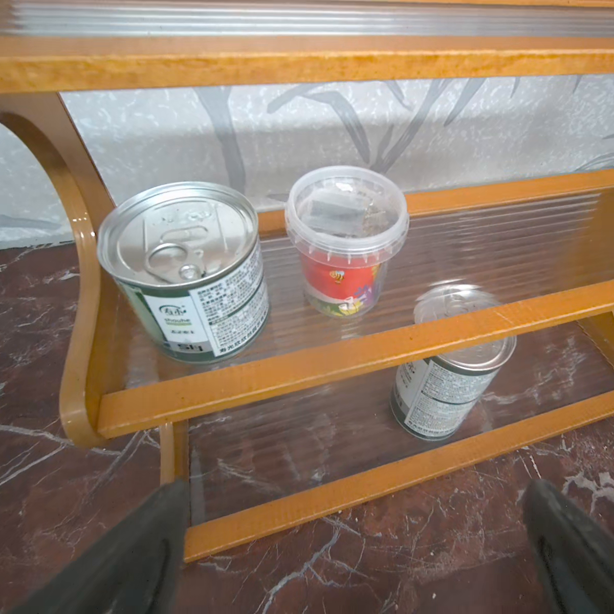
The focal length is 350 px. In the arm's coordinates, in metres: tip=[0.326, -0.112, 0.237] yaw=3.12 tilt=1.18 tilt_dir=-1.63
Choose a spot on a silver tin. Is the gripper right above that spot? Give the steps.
Silver tin: at (179, 239)
Spot straight below the gripper: (327, 578)
Offset right in the picture ≈ -0.084 m
Offset up in the picture ≈ 0.111 m
Picture right, in the arm's axes = (cos(yaw), sin(yaw)) = (cos(3.12), sin(3.12)) = (-1.000, 0.022)
Picture up, in the arm's axes = (-sin(yaw), cos(yaw)) = (-0.022, -1.000)
Move = offset right · picture right + offset up · picture up = -0.084 · (-1.000, 0.022) + 0.111 · (-0.022, -1.000) = (0.082, -0.113) m
Target = tip + move = (0.326, -0.112) + (0.082, -0.113) = (0.408, -0.225) m
Length of the move = √(0.082² + (-0.113)²) = 0.140 m
Lined up (within 0.02 m)? 0.140 ≥ 0.02, so no
